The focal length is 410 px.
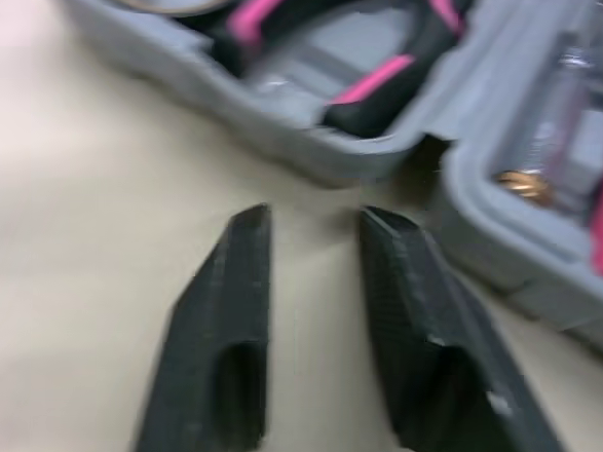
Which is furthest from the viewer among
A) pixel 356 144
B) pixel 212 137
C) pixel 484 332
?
pixel 212 137

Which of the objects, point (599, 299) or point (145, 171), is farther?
point (145, 171)

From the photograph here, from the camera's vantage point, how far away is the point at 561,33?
12.1 centimetres

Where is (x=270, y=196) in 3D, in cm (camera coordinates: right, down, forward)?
(-0.8, -0.8, 10.3)

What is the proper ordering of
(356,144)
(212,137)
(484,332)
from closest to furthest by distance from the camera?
(484,332) < (356,144) < (212,137)

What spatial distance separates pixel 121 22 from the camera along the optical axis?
0.098 m

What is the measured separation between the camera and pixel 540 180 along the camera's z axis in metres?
0.093

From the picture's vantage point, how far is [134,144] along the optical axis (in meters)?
0.106

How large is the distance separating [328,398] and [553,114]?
93 mm

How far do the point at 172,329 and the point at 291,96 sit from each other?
0.231 feet

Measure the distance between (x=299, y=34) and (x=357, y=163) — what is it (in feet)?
0.185

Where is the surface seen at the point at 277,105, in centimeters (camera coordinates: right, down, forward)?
(-0.5, -2.7, 9.1)

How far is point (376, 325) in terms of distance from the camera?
8.2 centimetres

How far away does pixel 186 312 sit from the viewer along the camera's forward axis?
0.064 meters

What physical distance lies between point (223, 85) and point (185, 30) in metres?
0.023

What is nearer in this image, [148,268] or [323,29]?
[148,268]

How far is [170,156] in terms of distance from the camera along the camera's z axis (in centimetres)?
10.5

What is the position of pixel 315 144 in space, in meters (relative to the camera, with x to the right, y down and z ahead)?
(0.003, -0.018, 0.087)

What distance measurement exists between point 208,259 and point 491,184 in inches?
2.34

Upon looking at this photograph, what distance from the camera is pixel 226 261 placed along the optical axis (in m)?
0.072

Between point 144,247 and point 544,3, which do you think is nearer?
point 144,247

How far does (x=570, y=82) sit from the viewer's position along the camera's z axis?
0.379ft

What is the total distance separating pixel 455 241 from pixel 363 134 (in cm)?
3.1
